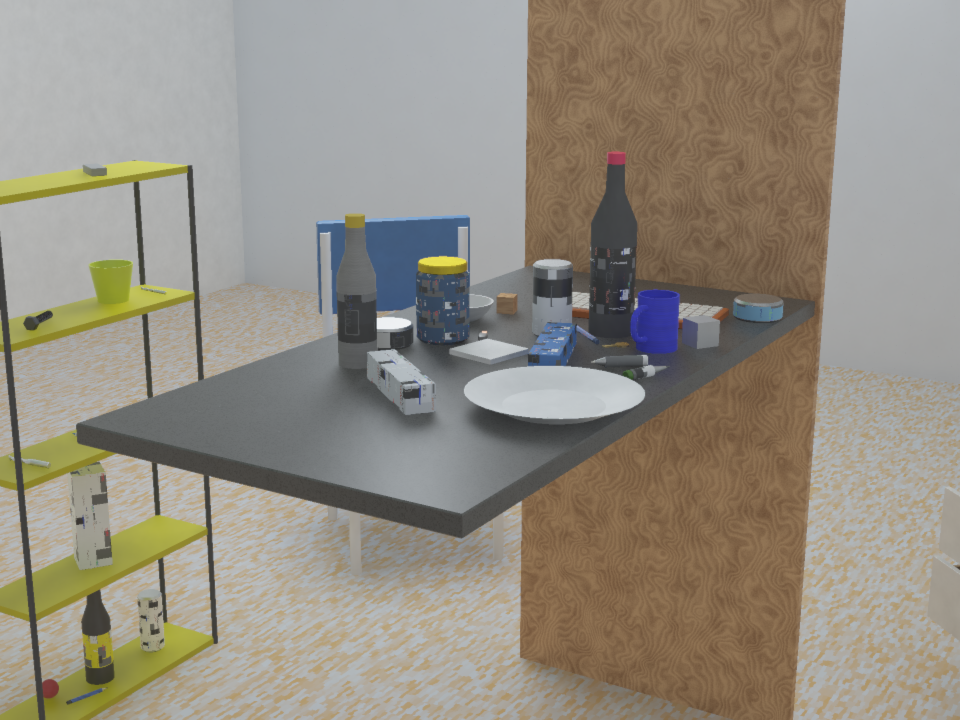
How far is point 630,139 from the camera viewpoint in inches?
103.74

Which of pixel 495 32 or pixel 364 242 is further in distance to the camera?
pixel 495 32

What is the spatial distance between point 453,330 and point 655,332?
323mm

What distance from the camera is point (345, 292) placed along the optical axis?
2038 millimetres

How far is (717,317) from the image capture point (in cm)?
233.5

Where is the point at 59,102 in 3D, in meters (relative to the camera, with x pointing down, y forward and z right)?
(-1.068, 5.636, -1.744)

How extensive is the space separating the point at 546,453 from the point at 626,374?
34.1 cm

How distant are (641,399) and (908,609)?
5.821 feet

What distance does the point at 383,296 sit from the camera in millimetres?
3721

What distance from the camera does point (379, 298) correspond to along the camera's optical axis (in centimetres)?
371.9

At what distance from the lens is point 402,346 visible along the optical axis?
2.174 metres

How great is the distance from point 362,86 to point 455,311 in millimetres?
4222

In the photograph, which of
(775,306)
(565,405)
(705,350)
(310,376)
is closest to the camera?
(565,405)

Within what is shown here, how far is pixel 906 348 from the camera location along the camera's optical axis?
523.6cm

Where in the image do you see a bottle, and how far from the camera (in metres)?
(356,298), 2.037 metres

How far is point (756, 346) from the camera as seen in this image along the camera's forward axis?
2.270 meters

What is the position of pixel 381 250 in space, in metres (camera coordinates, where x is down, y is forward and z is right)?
(-0.297, 3.685, -0.267)

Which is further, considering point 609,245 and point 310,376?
point 609,245
